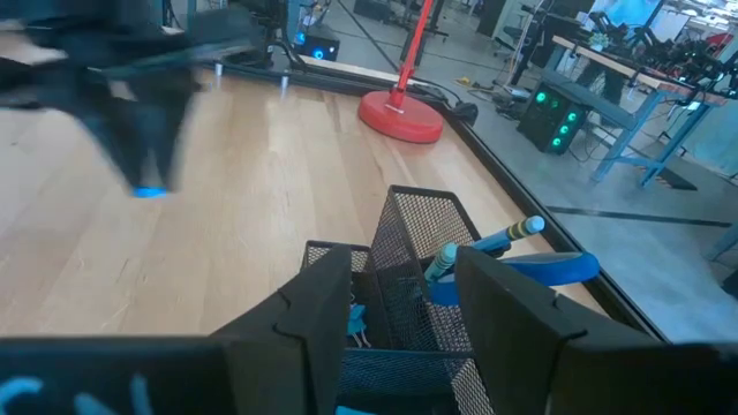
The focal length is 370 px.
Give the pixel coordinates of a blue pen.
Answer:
(490, 244)

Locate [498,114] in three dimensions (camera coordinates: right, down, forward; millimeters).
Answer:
(1374, -957, 3977)

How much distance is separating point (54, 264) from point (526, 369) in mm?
315

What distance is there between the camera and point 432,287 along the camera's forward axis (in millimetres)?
179

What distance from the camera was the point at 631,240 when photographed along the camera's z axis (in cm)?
249.5

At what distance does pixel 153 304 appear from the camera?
25.7 centimetres

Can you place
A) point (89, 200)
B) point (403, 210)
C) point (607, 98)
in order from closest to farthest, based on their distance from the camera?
point (403, 210) → point (89, 200) → point (607, 98)

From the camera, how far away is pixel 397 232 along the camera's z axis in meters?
0.252

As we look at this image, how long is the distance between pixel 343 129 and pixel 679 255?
290.8 cm

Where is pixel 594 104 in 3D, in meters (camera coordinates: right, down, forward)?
(1.886, -0.841, 3.118)

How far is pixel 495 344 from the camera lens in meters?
0.081

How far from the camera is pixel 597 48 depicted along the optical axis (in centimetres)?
314.9

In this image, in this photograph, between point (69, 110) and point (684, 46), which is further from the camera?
point (684, 46)

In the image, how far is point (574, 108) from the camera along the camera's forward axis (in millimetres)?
3160

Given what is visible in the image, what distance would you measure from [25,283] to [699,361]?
1.093 ft

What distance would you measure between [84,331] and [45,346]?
0.253 m

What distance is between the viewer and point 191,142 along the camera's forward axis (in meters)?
0.432

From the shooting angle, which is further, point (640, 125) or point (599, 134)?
point (599, 134)
